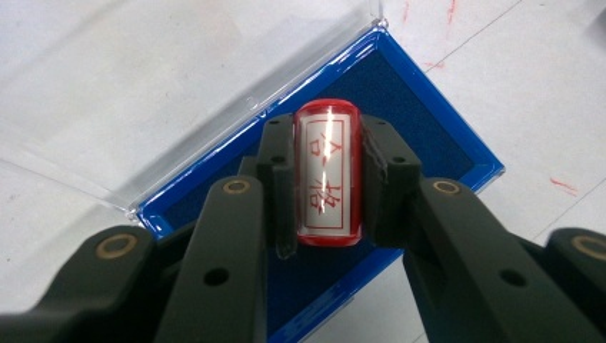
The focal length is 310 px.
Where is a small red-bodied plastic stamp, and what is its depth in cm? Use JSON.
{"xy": [326, 117], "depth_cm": 10.1}
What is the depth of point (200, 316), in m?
0.047
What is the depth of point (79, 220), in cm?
14.1
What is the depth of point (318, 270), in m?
0.126
